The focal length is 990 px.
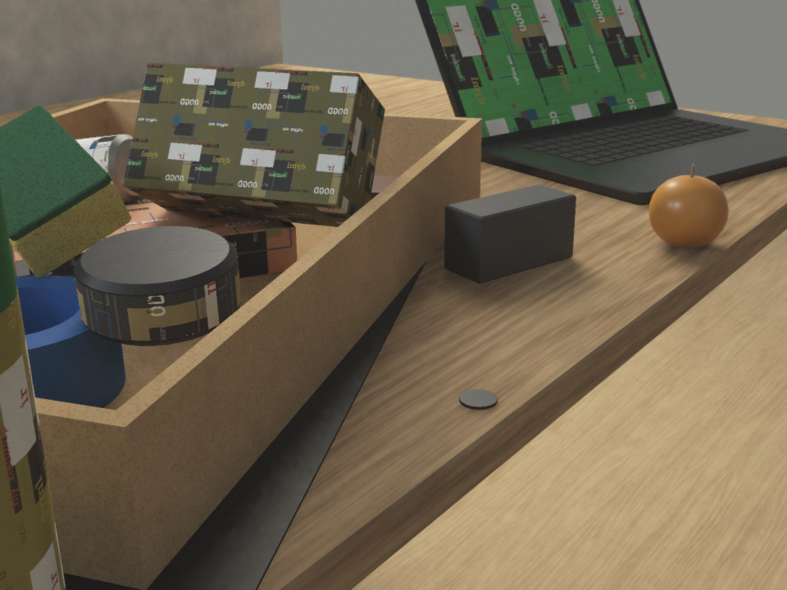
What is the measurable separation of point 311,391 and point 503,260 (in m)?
0.23

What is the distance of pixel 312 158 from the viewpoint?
66.8cm

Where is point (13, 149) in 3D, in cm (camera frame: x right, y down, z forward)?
(-23.7, -9.1, 61.5)

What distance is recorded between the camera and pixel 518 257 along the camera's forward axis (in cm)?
73.8

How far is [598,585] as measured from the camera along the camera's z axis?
1.84 meters

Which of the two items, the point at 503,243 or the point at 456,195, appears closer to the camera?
the point at 503,243

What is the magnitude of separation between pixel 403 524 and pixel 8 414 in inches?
8.92

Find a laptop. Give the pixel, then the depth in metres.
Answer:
[584,97], 1.184 metres

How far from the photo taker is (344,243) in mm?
583

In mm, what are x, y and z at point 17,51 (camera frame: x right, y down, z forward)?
(-512, -332, 1342)

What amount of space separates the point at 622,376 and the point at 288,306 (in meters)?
2.25

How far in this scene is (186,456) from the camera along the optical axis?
16.56 inches

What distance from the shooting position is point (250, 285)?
711mm

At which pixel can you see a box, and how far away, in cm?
(256, 142), 68.1 cm

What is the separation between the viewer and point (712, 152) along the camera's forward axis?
1048 millimetres

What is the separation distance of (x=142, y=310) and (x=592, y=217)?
494mm

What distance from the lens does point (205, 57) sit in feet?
5.29

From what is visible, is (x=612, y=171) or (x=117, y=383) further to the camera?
(x=612, y=171)

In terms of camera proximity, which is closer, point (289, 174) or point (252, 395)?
point (252, 395)
